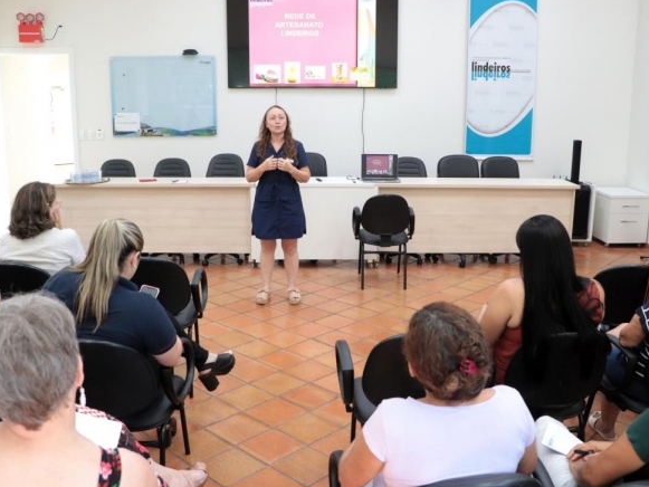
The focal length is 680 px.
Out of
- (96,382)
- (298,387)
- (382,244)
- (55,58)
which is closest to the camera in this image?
(96,382)

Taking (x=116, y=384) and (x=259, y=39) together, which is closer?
(x=116, y=384)

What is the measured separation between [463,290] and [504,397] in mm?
4102

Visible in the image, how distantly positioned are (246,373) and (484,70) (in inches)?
212

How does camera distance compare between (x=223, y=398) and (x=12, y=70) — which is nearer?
(x=223, y=398)

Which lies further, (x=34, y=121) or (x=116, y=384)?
(x=34, y=121)

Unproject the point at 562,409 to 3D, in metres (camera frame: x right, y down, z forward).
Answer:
(0.93, 0.65, 2.64)

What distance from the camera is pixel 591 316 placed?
99.8 inches

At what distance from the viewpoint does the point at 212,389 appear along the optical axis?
3411 millimetres

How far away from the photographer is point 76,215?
6.48 m

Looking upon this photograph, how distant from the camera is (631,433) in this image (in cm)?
168

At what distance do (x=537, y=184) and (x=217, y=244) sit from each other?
10.3 feet

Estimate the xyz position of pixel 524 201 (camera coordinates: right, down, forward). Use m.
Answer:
(1.94, -0.41, 6.53)

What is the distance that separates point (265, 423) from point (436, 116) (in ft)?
18.1

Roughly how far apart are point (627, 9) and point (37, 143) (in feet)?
25.7

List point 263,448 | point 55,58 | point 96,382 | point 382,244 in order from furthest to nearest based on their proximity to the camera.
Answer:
point 55,58, point 382,244, point 263,448, point 96,382

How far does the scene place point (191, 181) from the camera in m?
6.59

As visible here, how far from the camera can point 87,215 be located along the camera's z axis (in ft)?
21.3

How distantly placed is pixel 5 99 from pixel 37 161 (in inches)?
41.2

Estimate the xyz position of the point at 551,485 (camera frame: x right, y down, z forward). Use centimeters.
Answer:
(62, 66, 183)

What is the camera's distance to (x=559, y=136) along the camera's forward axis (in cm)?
810

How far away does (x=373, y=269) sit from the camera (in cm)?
639

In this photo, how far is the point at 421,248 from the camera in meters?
6.56
